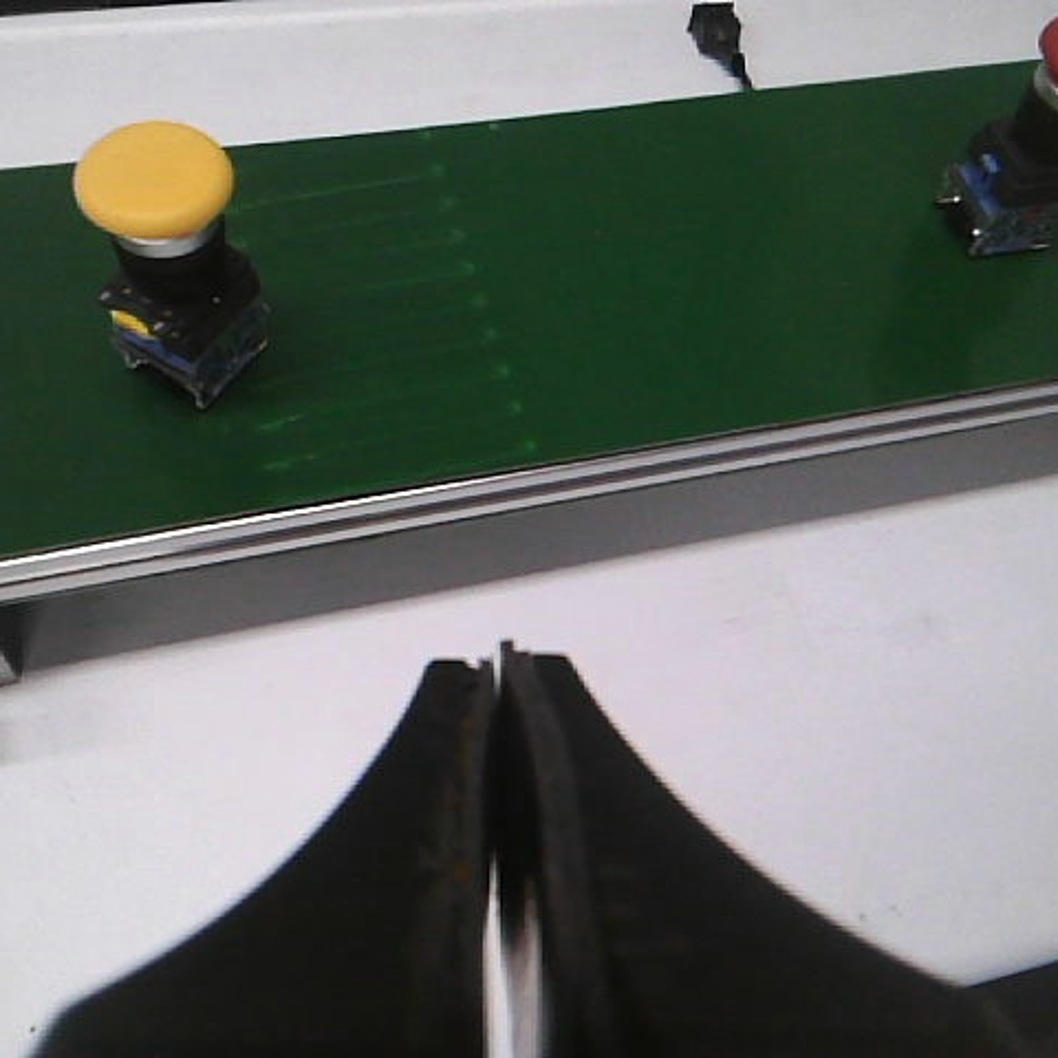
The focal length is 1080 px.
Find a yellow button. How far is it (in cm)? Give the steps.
Position in the image: (153, 181)
Edge pixels: (73, 179), (232, 179)
Apparent size = 232 - 73 = 159 px
Real size ≈ 3.7 cm
Distance = focal length × real size / apparent size = 1080 × 3.7 / 159 = 25.1 cm
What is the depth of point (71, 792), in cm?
32.7
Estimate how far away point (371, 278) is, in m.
0.355
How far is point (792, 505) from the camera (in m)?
0.404
